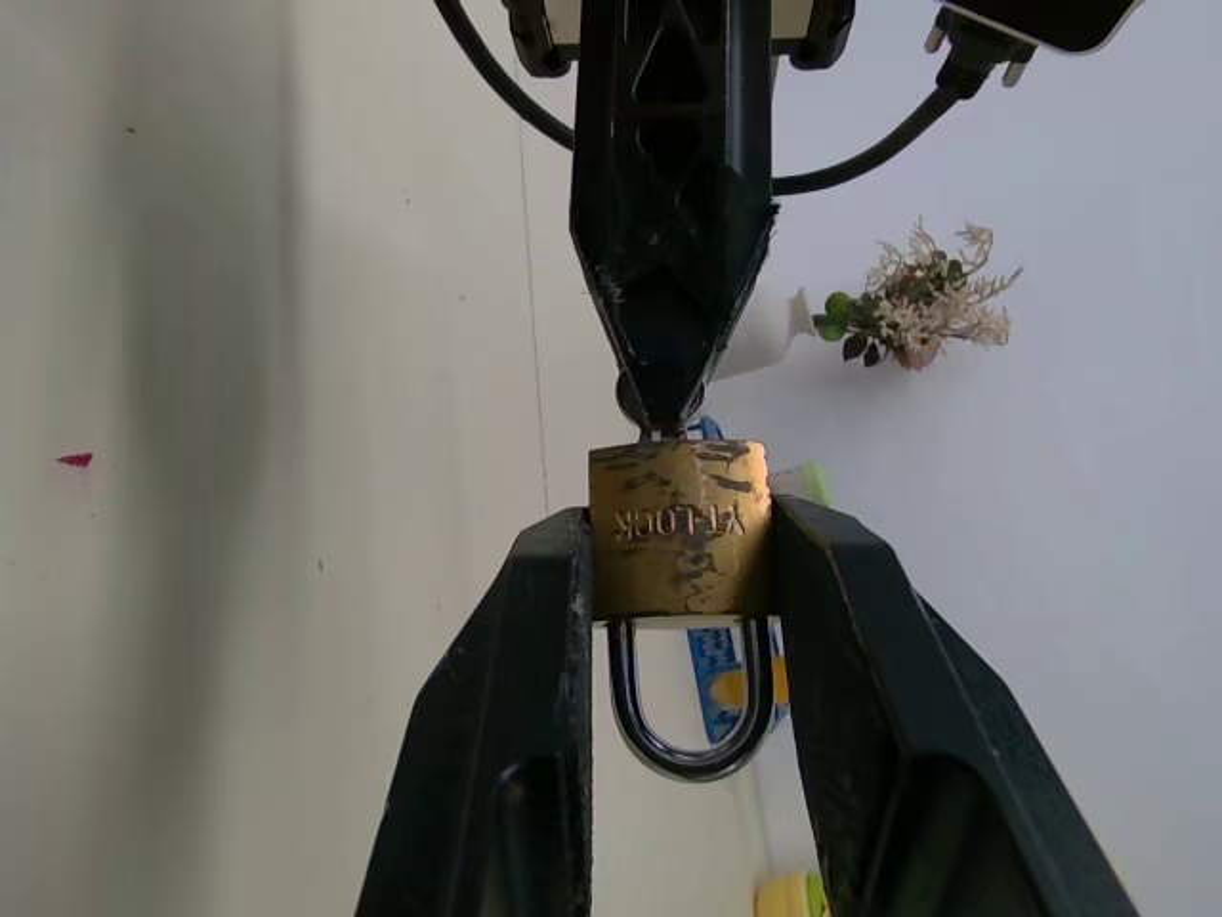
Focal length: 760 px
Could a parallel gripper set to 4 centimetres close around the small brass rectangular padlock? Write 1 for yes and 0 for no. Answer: 1
